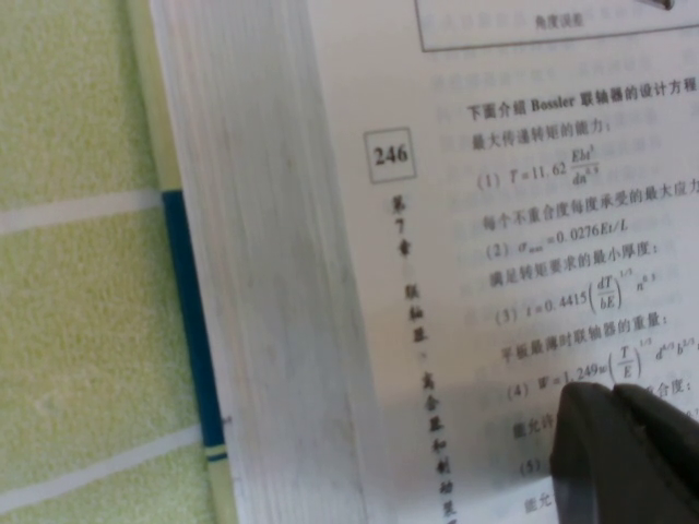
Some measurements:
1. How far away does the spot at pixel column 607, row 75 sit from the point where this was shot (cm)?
13.0
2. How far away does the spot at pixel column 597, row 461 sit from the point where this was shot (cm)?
8.6
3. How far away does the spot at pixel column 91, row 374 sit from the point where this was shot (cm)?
12.1
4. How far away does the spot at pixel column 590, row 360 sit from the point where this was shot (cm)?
13.1
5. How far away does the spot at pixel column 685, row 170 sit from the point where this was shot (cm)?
13.8
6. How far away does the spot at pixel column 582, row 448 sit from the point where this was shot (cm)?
9.5
